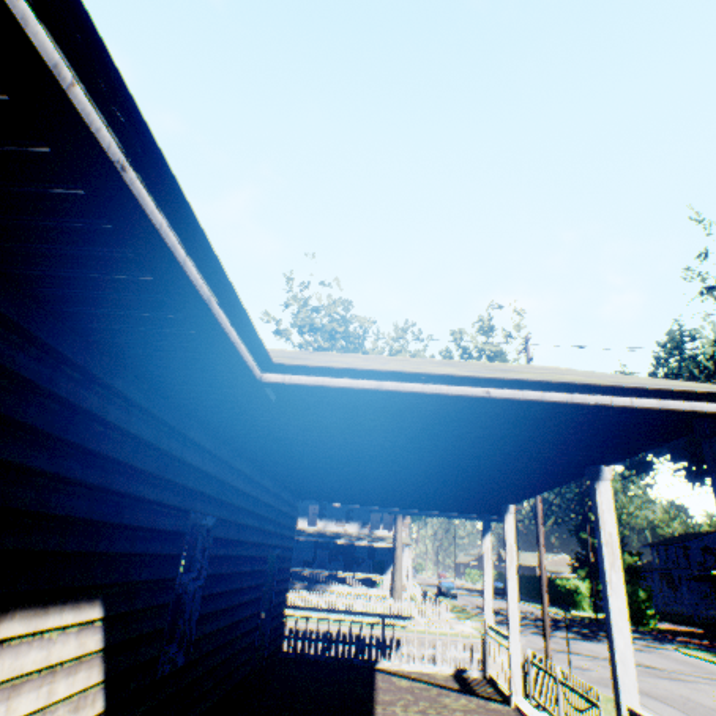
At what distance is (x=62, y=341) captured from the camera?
11.2 ft

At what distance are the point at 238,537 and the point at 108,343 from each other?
537 cm

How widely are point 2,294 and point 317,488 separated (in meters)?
8.97

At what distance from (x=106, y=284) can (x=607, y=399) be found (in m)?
3.41

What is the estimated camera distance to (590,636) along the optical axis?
106 ft

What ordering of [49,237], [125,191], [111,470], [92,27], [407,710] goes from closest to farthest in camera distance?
[92,27] → [125,191] → [49,237] → [111,470] → [407,710]

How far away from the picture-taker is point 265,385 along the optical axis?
3.93m

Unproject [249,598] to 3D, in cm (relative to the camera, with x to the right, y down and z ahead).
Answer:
(-188, 414, 930)

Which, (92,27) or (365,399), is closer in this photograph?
(92,27)

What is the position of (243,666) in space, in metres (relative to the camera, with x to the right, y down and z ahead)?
(-1.96, 5.22, 9.25)

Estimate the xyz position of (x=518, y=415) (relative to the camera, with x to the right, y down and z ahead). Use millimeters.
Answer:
(1447, 499, 4614)

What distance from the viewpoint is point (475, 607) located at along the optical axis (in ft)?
155

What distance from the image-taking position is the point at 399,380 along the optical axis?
378 centimetres

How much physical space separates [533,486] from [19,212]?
8.12m

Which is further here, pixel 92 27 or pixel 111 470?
pixel 111 470

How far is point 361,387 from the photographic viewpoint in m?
3.79

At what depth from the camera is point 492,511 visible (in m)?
12.9

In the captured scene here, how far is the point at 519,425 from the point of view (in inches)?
194

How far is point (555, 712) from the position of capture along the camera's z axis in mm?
12737

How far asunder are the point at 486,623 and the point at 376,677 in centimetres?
299

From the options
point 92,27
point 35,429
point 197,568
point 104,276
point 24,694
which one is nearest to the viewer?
point 92,27

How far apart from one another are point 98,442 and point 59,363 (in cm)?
84

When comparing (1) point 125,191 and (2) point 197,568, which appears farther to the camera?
(2) point 197,568
